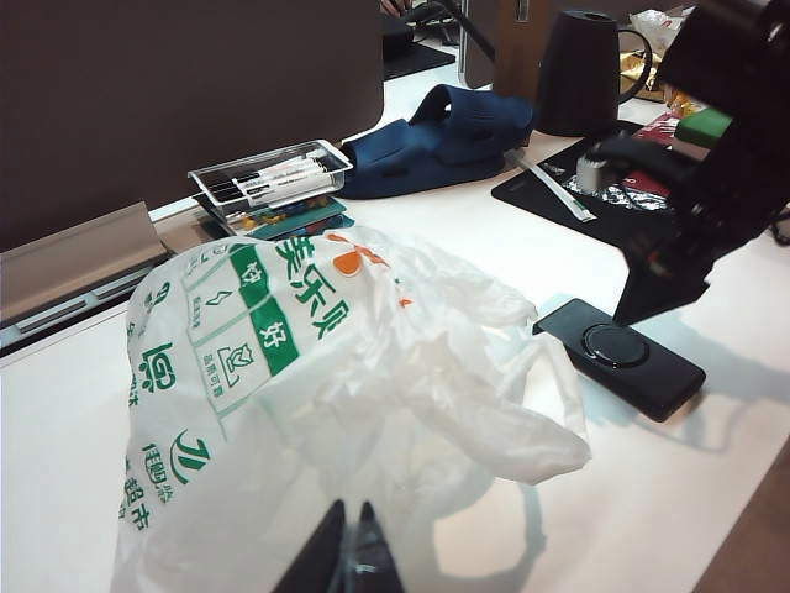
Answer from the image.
> After a 0.07 meters push forward along its pointing axis, is the end effector still shy of the bag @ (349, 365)? Write 1 for yes and 0 for no.
1
> sideways move needed to align with the bag?
0.019 meters left
